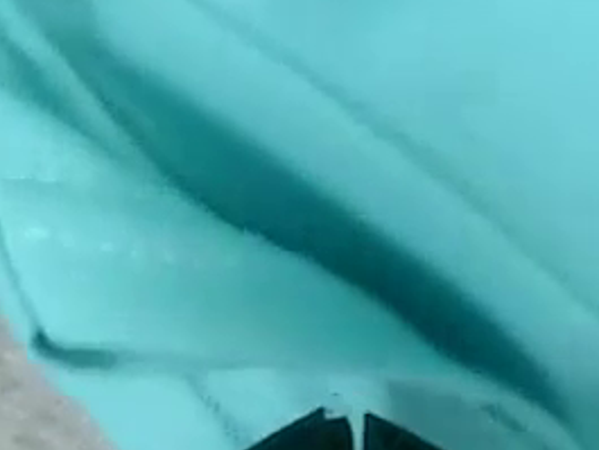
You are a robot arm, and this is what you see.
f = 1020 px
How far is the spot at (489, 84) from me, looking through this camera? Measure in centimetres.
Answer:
~11.4 cm.
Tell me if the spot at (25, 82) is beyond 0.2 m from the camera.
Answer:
No.
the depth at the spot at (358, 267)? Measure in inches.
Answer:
~5.2 in.
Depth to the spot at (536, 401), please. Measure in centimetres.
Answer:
~13.5 cm.
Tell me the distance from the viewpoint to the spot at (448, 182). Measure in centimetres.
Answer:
~12.2 cm.
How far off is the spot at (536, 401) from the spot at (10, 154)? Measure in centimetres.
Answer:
~7.4 cm.
